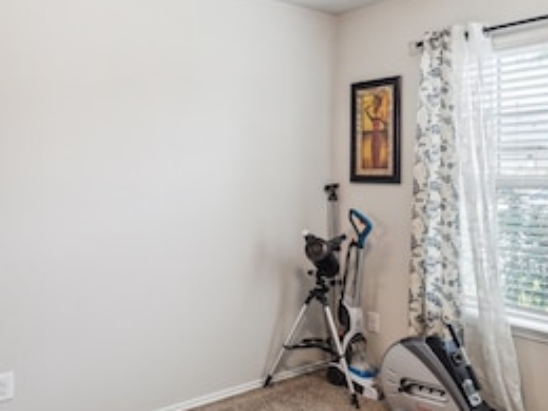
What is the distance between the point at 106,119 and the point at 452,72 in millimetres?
1886

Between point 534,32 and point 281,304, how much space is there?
210 centimetres

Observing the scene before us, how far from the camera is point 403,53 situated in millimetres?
3380

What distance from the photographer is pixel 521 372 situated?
2.99 metres

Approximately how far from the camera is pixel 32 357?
241 cm

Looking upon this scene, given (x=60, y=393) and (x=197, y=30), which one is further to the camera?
(x=197, y=30)

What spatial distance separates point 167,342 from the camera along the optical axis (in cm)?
295

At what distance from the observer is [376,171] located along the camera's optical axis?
3.56m

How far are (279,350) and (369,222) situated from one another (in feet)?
3.34

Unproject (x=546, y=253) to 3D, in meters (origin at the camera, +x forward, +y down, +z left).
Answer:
(2.93, 0.23, -1.33)

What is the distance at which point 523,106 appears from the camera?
2.95 metres

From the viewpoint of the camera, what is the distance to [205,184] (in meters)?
3.09

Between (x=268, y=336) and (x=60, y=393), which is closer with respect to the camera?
(x=60, y=393)

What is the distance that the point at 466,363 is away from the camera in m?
2.90

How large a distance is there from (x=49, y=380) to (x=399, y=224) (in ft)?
7.21

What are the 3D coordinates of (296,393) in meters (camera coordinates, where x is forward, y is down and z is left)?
(3.36, 1.13, -0.10)

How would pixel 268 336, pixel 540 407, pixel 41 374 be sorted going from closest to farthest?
pixel 41 374 < pixel 540 407 < pixel 268 336

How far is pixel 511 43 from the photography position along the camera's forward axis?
2935mm

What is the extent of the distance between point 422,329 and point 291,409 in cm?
87

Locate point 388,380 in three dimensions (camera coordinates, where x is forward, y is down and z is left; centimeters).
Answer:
(307, 94, -58)

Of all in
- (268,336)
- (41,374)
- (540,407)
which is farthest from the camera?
(268,336)

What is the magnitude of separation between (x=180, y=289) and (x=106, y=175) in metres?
0.80

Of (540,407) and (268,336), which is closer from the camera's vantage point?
(540,407)
